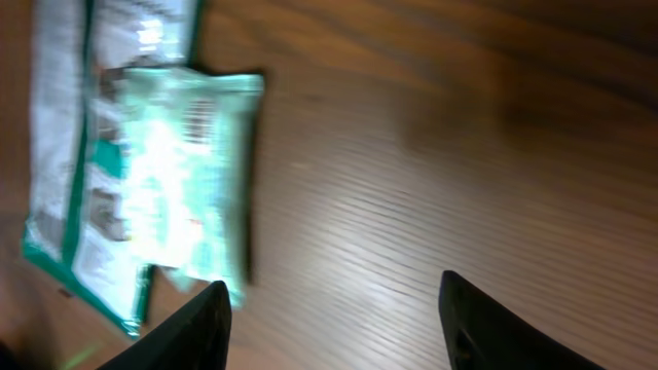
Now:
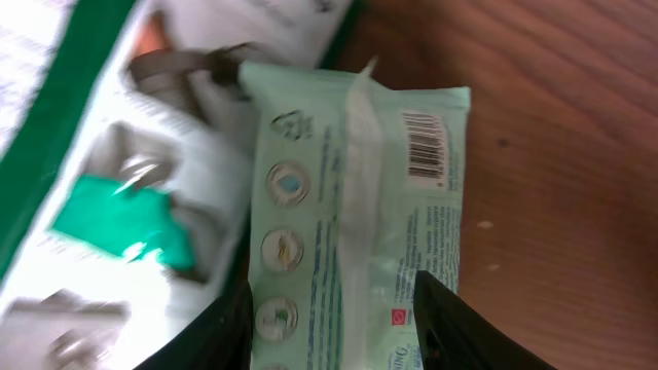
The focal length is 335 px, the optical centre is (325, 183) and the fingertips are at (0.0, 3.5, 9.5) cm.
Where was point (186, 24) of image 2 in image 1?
[112, 53]
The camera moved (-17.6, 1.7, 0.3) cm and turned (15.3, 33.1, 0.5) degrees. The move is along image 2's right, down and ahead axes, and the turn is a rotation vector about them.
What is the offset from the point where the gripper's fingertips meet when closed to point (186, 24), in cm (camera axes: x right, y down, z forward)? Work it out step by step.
In image 1: (112, 53)
Lens distortion: small
Without the rotation = (112, 53) rotated by (-15.3, -33.1, -0.5) degrees = (-340, 84)
Parallax in x = -340 - 186 = -526 px
Pixels from centre = -340 - 325 = -665 px
Depth = (focal length · move right - pixels from centre · move ahead) / parallax = (335 · (-17.6) - (-665) · 0.3) / (-526) = (-5896 - (-199.5)) / (-526) = -5696.5 / (-526) = 10.8 cm
Right of the camera = (x - centre x) · depth / focal length = (186 - 325) · 10.8 / 335 = -4.5 cm
Down from the camera = (y - centre y) · depth / focal length = (24 - 183) · 10.8 / 335 = -5.1 cm
From the fingertips = (right, down, depth) - fingertips = (-4.5, -5.1, 10.8) - (0.0, 3.5, 9.5) = (-4.5, -8.6, 1.3) cm
Between the fingers? no
